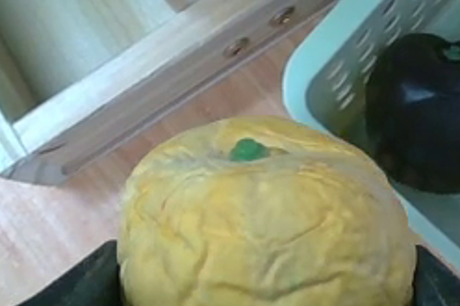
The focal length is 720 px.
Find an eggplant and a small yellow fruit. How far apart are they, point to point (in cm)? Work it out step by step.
Eggplant: pixel (446, 101), depth ≈ 25.8 cm
Small yellow fruit: pixel (269, 247), depth ≈ 11.2 cm
Offset in the image plane ≈ 6.8 cm
Depth offset = 25.8 - 11.2 = 14.6 cm
Total distance = √(offset in the image plane² + depth offset²) = √(6.8² + 14.6²) = 16.1 cm
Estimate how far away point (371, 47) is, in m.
0.272
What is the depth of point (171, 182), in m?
0.122
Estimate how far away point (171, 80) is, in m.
0.294
